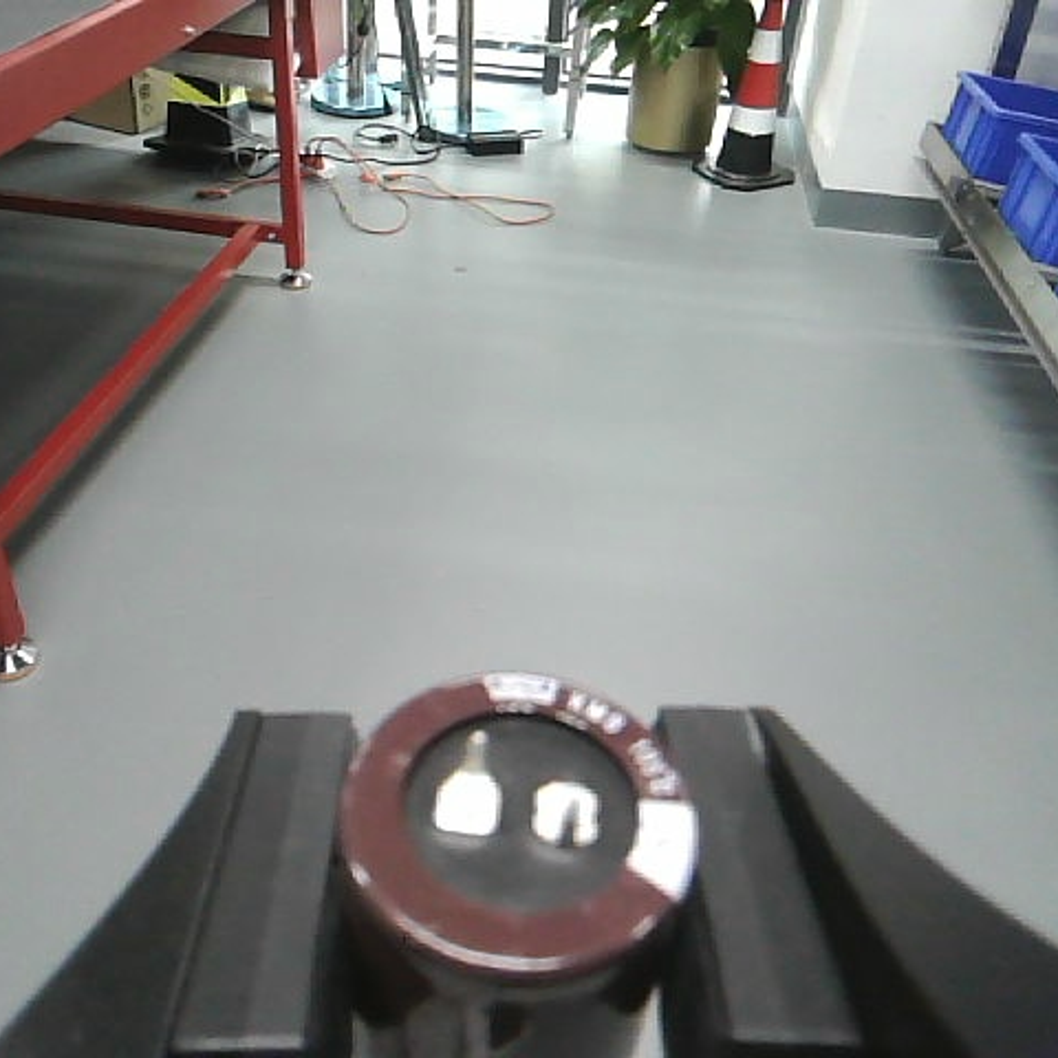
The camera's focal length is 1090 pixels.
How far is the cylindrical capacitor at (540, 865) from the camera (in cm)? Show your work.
Real span ~ 3.0 cm
Endpoints: (347, 865), (693, 865)
Apparent span = 693 - 347 = 346 px
Distance from the camera = focal length * real span / apparent span = 1090 * 3.0 / 346 = 9.5 cm
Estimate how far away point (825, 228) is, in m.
2.98
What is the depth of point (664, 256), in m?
2.79
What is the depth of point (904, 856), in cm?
10.0
